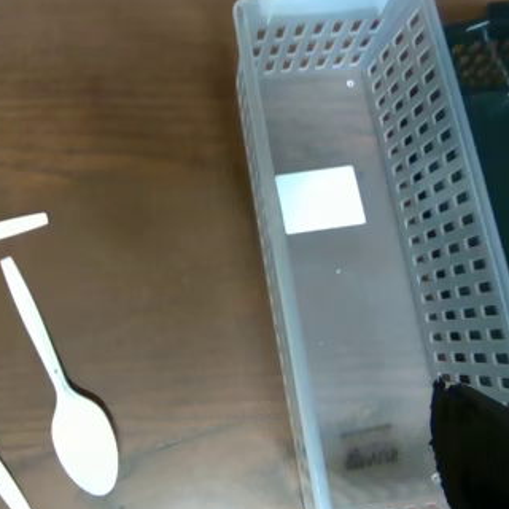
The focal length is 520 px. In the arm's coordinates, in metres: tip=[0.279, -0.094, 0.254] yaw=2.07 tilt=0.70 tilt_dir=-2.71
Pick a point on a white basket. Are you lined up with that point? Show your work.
White basket: at (377, 226)
Where the gripper would land if lowered straight down: (159, 373)
Offset right in the image ≈ 0.158 m
Offset up in the image ≈ 0.106 m
Image right, in the arm's axes = (cos(yaw), sin(yaw)) = (cos(2.07), sin(2.07)) = (-0.479, 0.878)
Image up, in the arm's axes = (-sin(yaw), cos(yaw)) = (-0.878, -0.479)
Move = offset right * image right + offset up * image up = 0.158 * (-0.479, 0.878) + 0.106 * (-0.878, -0.479) = (-0.169, 0.088) m
New position = tip + move = (0.279, -0.094) + (-0.169, 0.088) = (0.110, -0.006) m
Length of the move = sqrt((-0.169)^2 + 0.088^2) = 0.191 m
Lined up (within 0.02 m)? 0.191 >= 0.02, so no
